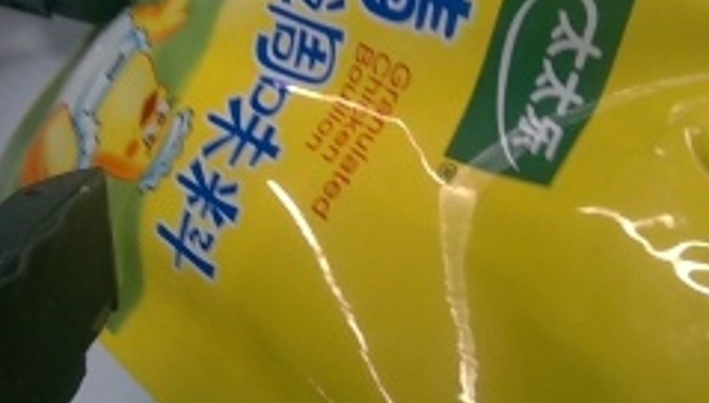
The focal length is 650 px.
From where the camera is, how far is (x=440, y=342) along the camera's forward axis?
0.100m

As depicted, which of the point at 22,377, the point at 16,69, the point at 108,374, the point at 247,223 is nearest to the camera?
the point at 22,377

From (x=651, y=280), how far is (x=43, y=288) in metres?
0.076

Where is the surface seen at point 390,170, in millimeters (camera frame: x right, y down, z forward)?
(6, -5, 109)

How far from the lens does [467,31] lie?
0.106 meters

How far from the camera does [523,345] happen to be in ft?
0.314

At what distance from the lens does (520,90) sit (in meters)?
0.102

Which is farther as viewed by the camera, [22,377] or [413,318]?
[413,318]

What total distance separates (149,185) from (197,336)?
0.104ft

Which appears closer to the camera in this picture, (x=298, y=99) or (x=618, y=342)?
(x=618, y=342)

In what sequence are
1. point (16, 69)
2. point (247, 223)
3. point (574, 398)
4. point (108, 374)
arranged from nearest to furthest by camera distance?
point (574, 398) < point (247, 223) < point (108, 374) < point (16, 69)

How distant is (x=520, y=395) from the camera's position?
96 millimetres

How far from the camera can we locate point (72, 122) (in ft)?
0.493

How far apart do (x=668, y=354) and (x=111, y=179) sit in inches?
4.23

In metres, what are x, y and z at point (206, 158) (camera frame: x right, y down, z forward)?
(-0.029, -0.008, 0.123)

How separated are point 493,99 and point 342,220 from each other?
3.2 cm

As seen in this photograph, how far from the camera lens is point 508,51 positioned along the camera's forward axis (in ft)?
0.336

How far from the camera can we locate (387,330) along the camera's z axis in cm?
10.3

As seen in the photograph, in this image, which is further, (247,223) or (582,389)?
(247,223)

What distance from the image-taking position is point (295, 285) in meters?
0.110

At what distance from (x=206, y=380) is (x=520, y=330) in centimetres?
6.1

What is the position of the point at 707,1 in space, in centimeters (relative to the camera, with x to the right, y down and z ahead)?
(5.1, -2.9, 9.1)

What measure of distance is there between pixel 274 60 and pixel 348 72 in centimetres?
1.6
